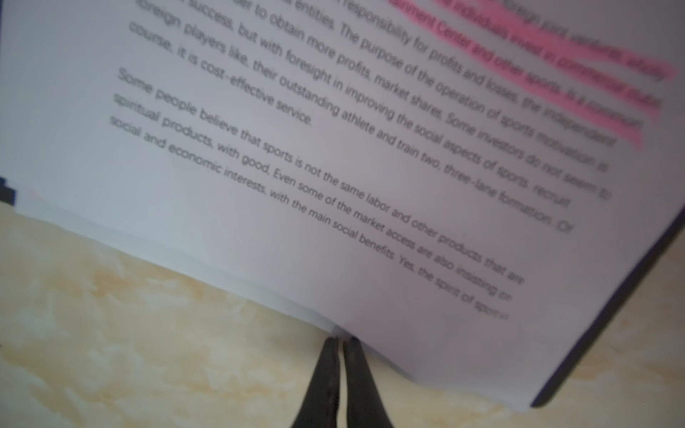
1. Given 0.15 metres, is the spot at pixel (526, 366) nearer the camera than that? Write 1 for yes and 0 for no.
1
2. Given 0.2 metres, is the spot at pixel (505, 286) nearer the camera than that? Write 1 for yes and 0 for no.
1
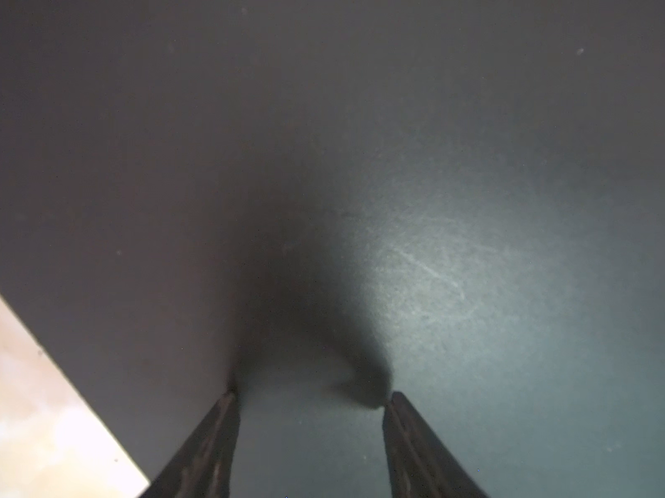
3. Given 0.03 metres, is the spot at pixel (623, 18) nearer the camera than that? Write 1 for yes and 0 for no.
0
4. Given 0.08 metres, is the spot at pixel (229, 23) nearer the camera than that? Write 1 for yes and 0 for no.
1
